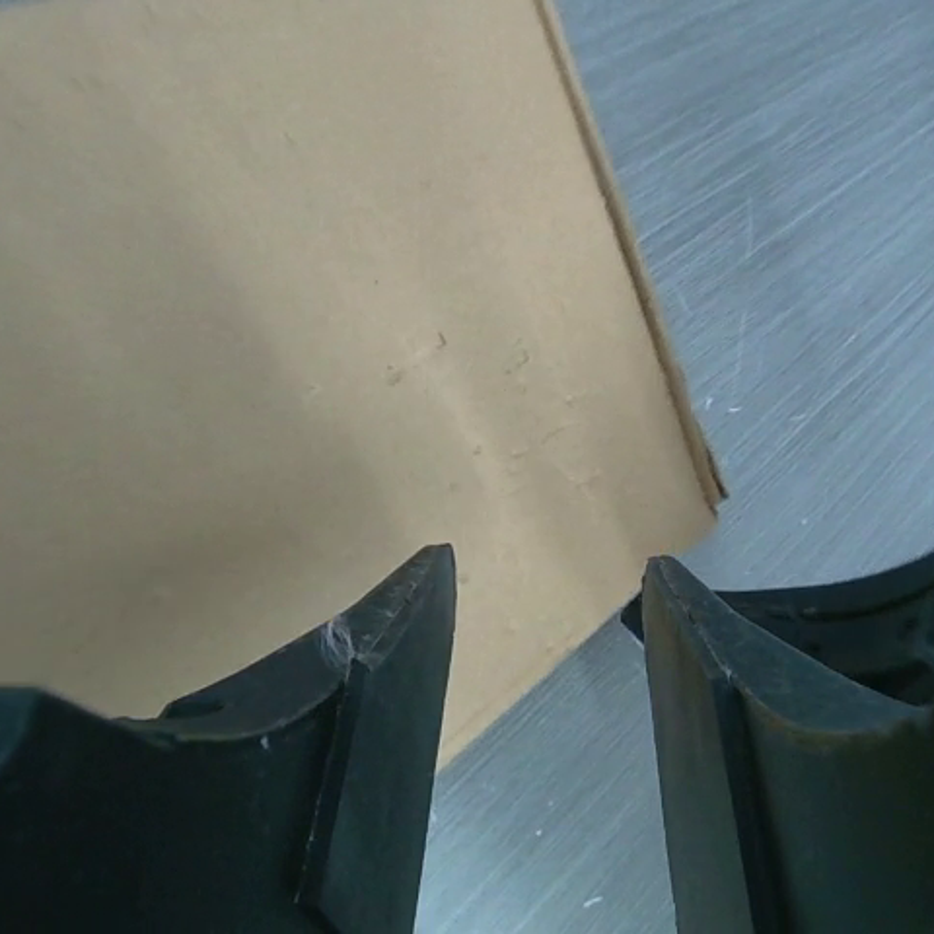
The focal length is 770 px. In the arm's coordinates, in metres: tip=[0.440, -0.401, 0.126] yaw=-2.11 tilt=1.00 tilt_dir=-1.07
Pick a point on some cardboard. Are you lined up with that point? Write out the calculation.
Cardboard: at (380, 341)
Where the gripper would land if lowered vertically: (426, 528)
Error right in the image ≈ -0.012 m
Error up in the image ≈ 0.044 m
Image right, in the arm's axes = (cos(yaw), sin(yaw)) = (cos(-2.11), sin(-2.11)) = (-0.513, -0.858)
Image up, in the arm's axes = (-sin(yaw), cos(yaw)) = (0.858, -0.513)
Move = error right · image right + error up · image up = -0.012 · (-0.513, -0.858) + 0.044 · (0.858, -0.513) = (0.044, -0.012) m
New position = tip + move = (0.440, -0.401) + (0.044, -0.012) = (0.484, -0.413) m
Length of the move = √(0.044² + (-0.012)²) = 0.046 m
Lined up (within 0.02 m)? 0.046 ≥ 0.02, so no
